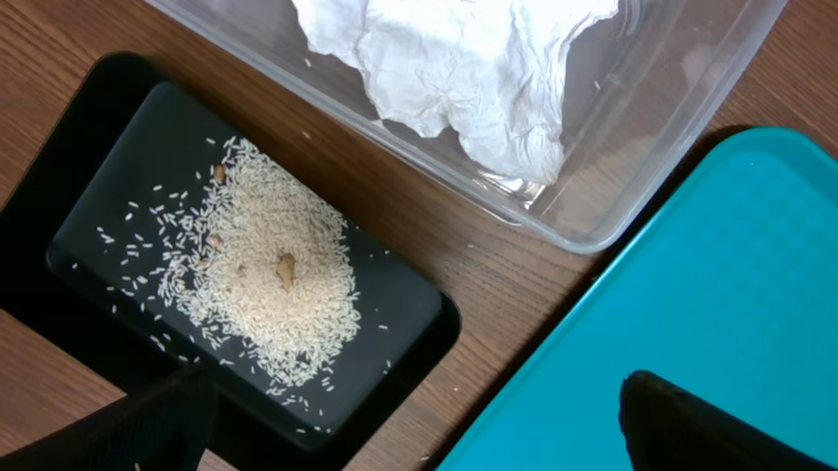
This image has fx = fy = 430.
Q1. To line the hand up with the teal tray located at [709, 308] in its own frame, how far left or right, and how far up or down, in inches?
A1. right: 8.3 inches; down: 4.3 inches

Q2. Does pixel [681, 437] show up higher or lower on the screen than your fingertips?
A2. lower

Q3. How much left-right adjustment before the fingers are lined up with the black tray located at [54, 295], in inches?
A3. left: 10.5 inches

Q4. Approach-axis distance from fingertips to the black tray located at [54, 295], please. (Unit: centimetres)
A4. 18.5 centimetres

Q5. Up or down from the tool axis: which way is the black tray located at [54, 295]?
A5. down

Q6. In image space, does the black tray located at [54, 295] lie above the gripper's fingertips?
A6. yes

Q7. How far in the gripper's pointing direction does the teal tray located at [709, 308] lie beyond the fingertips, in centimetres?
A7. 18.4 centimetres

